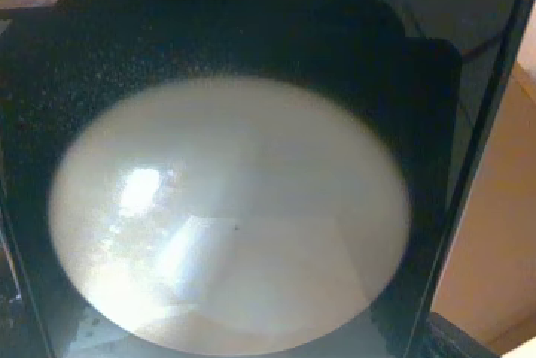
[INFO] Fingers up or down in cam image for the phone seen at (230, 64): up
